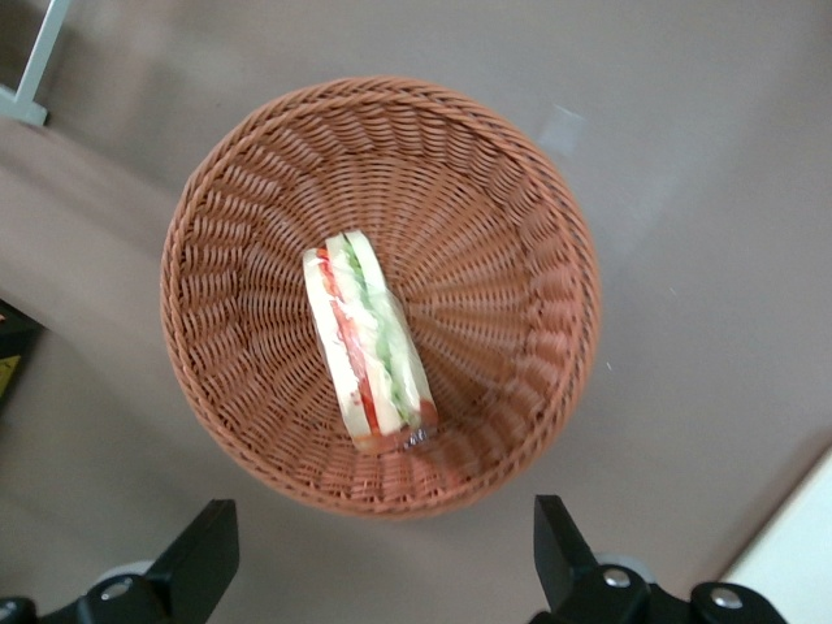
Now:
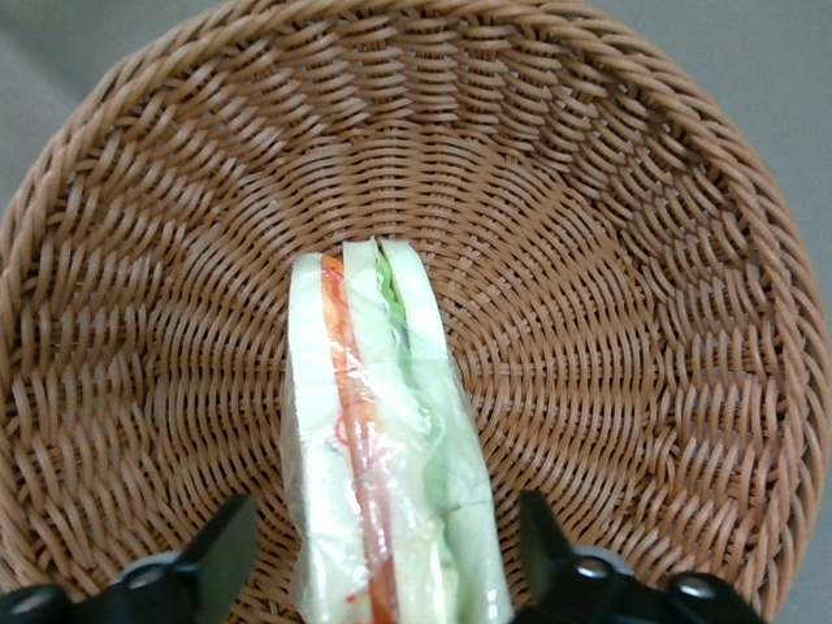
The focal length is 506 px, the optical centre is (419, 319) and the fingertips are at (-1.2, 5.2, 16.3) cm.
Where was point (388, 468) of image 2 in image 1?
[360, 346]
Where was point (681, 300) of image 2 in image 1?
[525, 224]
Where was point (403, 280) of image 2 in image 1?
[360, 254]
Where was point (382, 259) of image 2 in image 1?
[348, 244]
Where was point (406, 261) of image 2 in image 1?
[360, 243]
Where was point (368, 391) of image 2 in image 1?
[349, 316]
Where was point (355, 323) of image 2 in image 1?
[338, 284]
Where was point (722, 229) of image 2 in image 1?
[526, 184]
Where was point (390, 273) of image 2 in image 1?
[353, 251]
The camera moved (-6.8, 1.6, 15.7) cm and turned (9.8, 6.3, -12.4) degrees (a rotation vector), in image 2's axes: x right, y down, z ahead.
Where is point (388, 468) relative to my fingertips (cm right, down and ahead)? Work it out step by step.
Match in image 1: (360, 346)
Lens distortion: small
Corrected for the turn = (360, 346) rotated by (-9.8, -6.3, 12.4) degrees = (287, 415)
Disparity in x = 287 - 388 = -101 px
Pixels from centre = 287 - 419 = -132 px
Depth = (focal length * move right - pixels from centre * move ahead) / disparity = (506 * (-6.8) - (-132) * 15.7) / (-101) = (-3440.8 - (-2072.4)) / (-101) = -1368.4 / (-101) = 13.5 cm
Right of the camera = (x - centre x) * depth / focal length = (388 - 419) * 13.5 / 506 = -0.8 cm
Down from the camera = (y - centre y) * depth / focal length = (468 - 319) * 13.5 / 506 = 4.0 cm
Offset = (right, down, depth) - fingertips = (-0.8, 4.0, 13.5) - (-1.2, 5.2, 16.3) = (0.4, -1.2, -2.8) cm
Between the fingers? maybe
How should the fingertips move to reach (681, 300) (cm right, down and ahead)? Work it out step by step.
Match in image 1: (525, 224)
Lens distortion: small
Corrected for the turn = (525, 224) rotated by (-9.8, -6.3, 12.4) degrees = (475, 330)
Disparity in x = 475 - 681 = -206 px
Pixels from centre = 475 - 419 = 56 px
Depth = (focal length * move right - pixels from centre * move ahead) / disparity = (506 * (-6.8) - 56 * 15.7) / (-206) = (-3440.8 - 879.2) / (-206) = -4320 / (-206) = 21.0 cm
Right of the camera = (x - centre x) * depth / focal length = (681 - 419) * 21.0 / 506 = 10.9 cm
Down from the camera = (y - centre y) * depth / focal length = (300 - 319) * 21.0 / 506 = -0.8 cm
Offset = (right, down, depth) - fingertips = (10.9, -0.8, 21.0) - (-1.2, 5.2, 16.3) = (12.1, -6.0, 4.7) cm
Between the fingers? no
